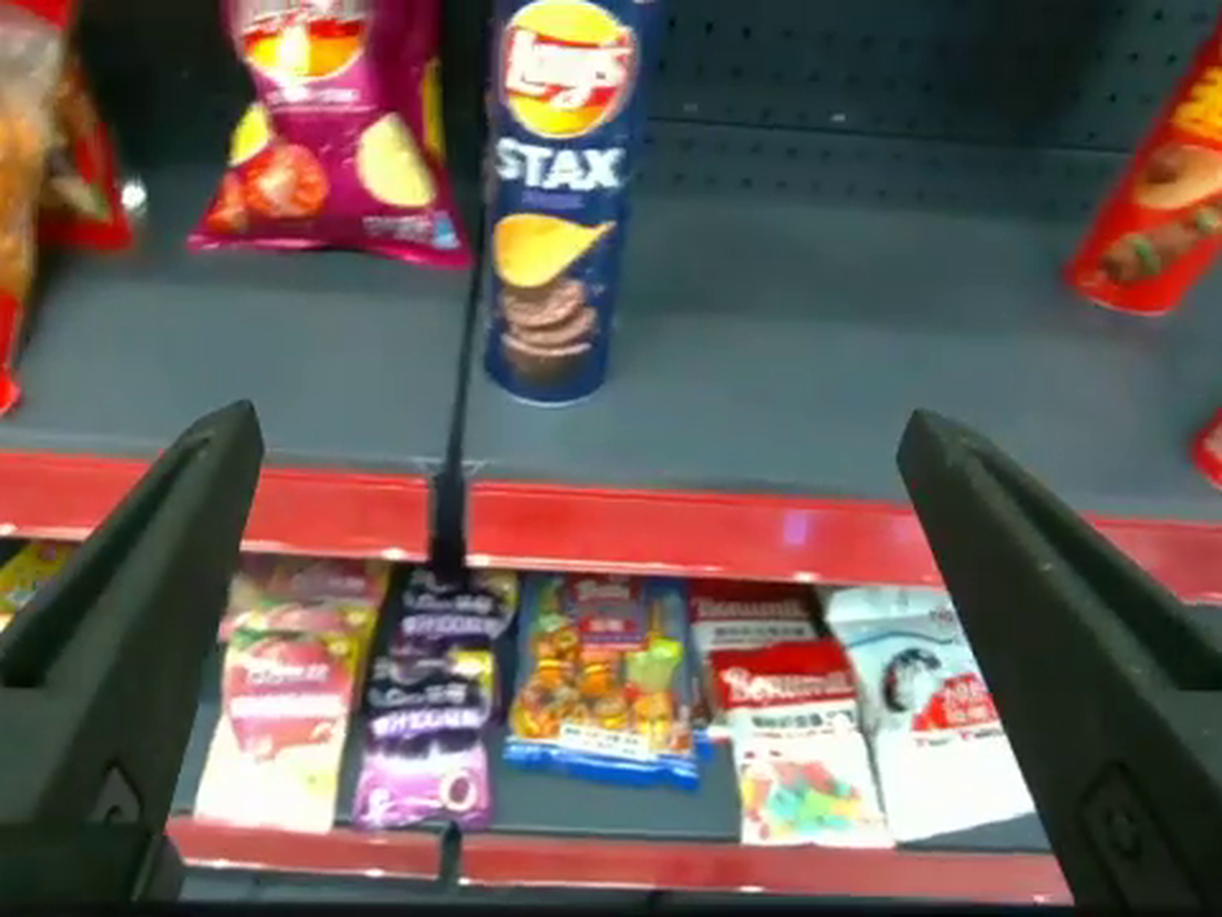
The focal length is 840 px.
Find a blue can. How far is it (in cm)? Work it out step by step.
Pixel: (556, 207)
Edges: (490, 196), (625, 204)
Apparent span = √((625 − 490)² + (204 − 196)²) = 135 px
Actual span ≈ 5.7 cm
Distance = focal length × actual span ÷ apparent span = 840 × 5.7 ÷ 135 = 35.5 cm
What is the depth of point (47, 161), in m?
0.477
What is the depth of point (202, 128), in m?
0.567
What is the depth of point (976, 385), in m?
0.457
